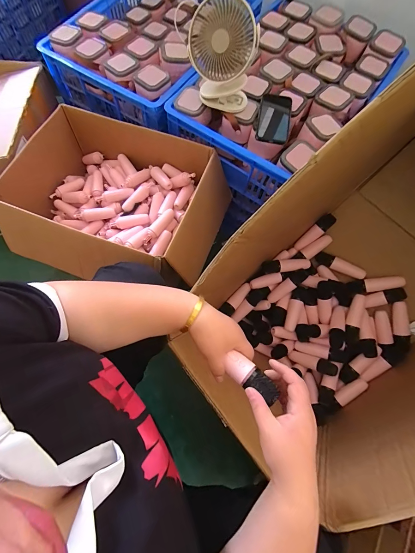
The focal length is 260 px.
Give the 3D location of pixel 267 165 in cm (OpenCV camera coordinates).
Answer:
(14.9, -28.2, 67.4)

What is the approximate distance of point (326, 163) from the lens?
43.1 cm

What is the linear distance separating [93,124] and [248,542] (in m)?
0.94

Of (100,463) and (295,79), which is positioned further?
(295,79)

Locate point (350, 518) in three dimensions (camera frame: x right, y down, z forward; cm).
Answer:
(23.6, 40.5, 45.6)

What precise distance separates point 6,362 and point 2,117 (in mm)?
820

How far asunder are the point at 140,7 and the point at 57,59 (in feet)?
1.31

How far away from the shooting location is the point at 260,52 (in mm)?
747

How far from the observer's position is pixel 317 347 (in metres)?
0.74

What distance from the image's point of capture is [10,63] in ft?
2.36

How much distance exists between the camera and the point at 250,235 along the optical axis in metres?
0.49

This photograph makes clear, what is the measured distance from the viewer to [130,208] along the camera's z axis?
77.3 centimetres

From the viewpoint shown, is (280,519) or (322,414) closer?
(280,519)

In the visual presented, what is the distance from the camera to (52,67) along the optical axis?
0.74 m

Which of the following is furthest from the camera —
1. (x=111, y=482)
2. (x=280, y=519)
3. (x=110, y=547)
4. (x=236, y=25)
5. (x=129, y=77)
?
(x=129, y=77)

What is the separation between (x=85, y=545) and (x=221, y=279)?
17.82 inches

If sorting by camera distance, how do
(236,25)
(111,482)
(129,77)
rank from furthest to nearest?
(129,77) > (236,25) > (111,482)

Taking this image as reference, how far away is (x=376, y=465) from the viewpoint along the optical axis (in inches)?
19.83

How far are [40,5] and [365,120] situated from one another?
1.48 m

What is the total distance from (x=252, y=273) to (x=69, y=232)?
19.65 inches

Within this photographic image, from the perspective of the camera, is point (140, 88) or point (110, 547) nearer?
point (110, 547)

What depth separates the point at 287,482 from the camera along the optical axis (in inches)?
12.14

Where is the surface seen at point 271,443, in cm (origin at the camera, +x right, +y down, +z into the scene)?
(7.7, 20.5, 32.7)
